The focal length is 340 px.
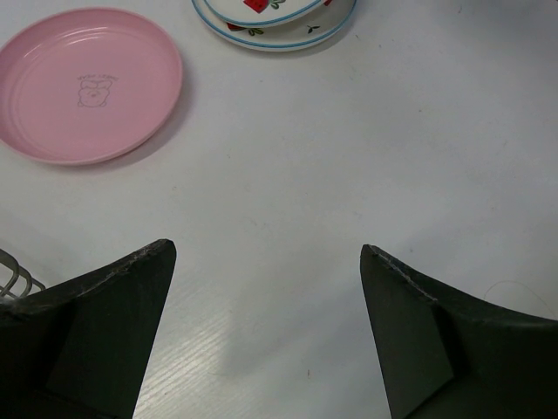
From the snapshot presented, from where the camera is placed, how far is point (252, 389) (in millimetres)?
275

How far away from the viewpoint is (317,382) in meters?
0.279

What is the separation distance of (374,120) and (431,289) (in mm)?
313

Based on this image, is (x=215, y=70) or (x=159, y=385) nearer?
(x=159, y=385)

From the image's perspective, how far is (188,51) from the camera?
39.8 cm

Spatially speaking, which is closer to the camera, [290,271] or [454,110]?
[290,271]

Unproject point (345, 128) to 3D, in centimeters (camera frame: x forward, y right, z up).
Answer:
(36.8, 7.2, 9.0)

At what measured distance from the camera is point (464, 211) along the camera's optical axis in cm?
33.9

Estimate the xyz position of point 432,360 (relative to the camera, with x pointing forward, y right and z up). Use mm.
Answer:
(79, 36, -34)

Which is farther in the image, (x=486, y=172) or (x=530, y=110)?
(x=530, y=110)

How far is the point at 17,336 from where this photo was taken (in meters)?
0.062

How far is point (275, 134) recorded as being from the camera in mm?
362

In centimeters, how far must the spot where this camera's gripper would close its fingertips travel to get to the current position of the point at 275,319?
16.4

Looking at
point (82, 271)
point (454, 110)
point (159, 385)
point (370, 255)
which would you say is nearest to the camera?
point (370, 255)

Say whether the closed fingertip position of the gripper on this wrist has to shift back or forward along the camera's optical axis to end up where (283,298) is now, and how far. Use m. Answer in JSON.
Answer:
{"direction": "forward", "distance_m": 0.153}

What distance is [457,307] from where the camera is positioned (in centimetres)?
7.8

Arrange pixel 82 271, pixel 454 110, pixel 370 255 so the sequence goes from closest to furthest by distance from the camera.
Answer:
pixel 370 255, pixel 82 271, pixel 454 110

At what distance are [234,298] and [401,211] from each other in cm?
18.0

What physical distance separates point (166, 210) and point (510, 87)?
0.412 m

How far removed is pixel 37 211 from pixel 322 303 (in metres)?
0.279

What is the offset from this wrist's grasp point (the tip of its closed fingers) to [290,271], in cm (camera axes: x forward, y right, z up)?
(16.2, 1.7, -3.6)

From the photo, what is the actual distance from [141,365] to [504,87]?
46.4cm

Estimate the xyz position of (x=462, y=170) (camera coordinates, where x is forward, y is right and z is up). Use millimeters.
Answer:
(355, 192, 44)

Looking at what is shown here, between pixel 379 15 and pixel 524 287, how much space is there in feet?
1.166

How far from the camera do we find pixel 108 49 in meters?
0.386

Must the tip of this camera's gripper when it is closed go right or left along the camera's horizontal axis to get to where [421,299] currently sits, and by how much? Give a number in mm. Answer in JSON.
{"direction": "right", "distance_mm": 42}

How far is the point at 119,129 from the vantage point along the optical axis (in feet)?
1.150
